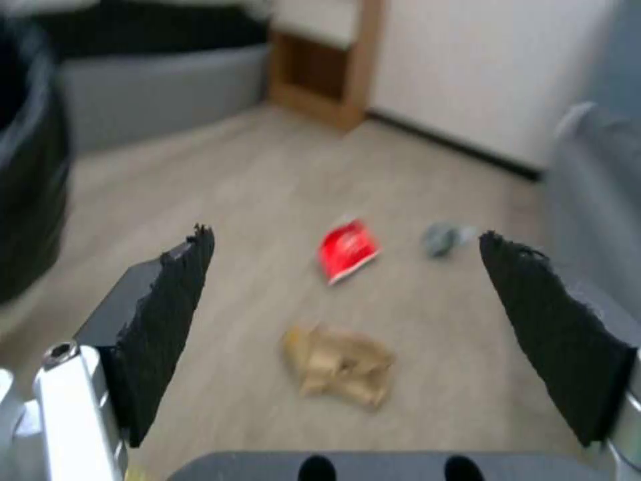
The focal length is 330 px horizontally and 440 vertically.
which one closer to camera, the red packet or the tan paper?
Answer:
The tan paper
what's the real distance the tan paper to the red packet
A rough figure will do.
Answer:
Approx. 0.26 m
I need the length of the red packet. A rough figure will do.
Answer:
Approx. 0.15 m
